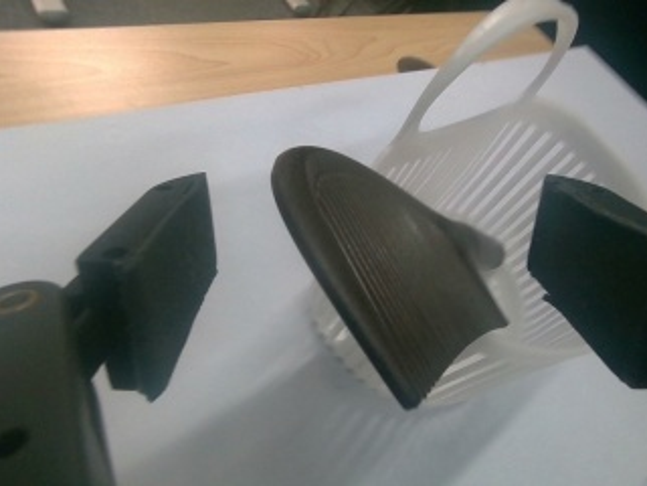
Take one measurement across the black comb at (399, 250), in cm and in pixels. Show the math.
Real size ≈ 4.8 cm
Opposite edges: (332, 152), (464, 345)
Size in pixels = √((464 - 332)² + (345 - 152)²) = 234 px
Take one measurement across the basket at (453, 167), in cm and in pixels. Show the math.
Real size ≈ 10.0 cm
Opposite edges: (475, 29), (548, 363)
Size in pixels = √((548 - 475)² + (363 - 29)²) = 342 px
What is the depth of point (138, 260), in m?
0.07
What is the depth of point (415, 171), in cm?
17.7
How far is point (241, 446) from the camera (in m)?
0.17
